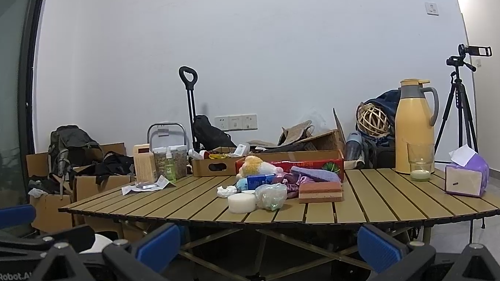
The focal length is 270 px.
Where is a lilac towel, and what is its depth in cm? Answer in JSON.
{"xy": [321, 175], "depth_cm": 71.0}
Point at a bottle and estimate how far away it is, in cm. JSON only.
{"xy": [169, 164], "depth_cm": 97.1}
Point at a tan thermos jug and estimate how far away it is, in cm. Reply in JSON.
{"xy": [415, 121], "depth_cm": 77.6}
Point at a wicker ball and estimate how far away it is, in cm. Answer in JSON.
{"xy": [372, 119], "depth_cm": 133.6}
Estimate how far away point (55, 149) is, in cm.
147.9
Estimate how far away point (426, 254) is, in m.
0.08
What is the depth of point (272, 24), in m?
1.51
